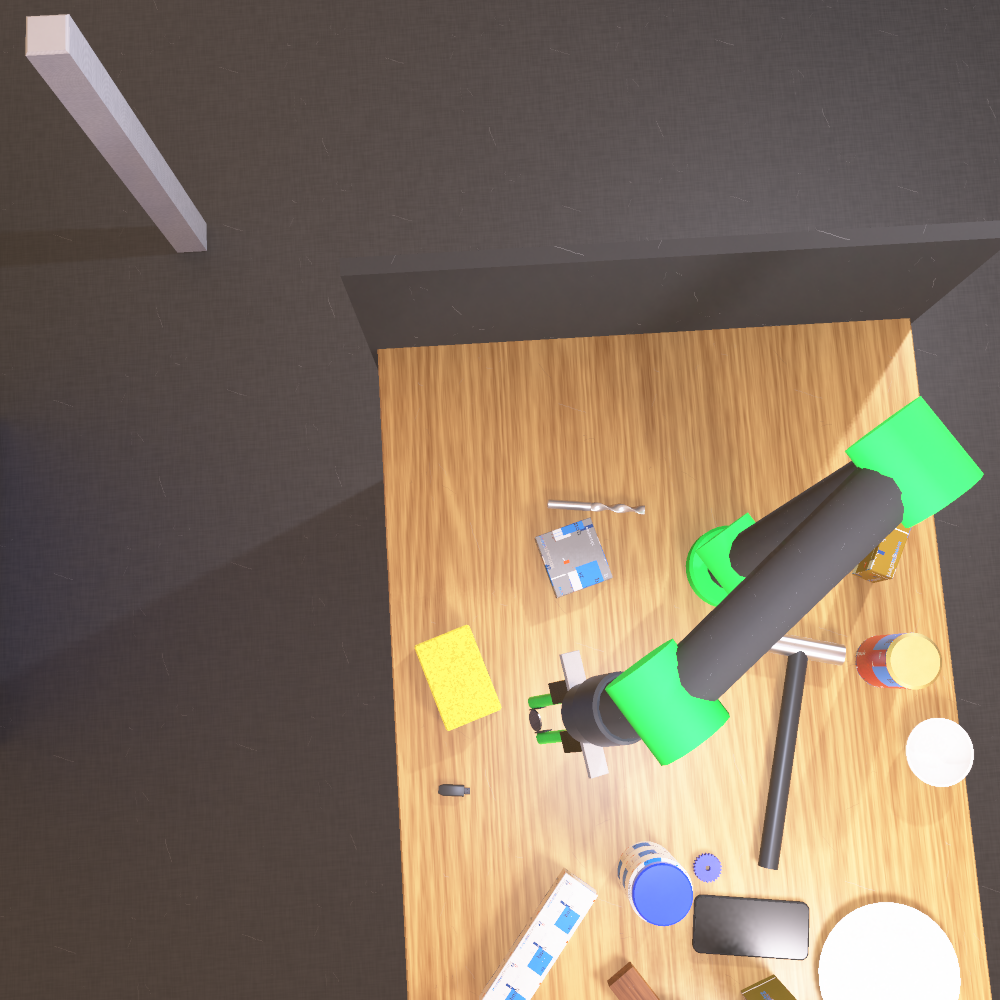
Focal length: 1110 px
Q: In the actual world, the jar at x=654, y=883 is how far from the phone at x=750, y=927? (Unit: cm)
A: Straight line: 21 centimetres.
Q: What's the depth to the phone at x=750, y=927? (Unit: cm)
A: Estimated at 137 centimetres.
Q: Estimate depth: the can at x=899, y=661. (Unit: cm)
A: 130 centimetres from the camera.
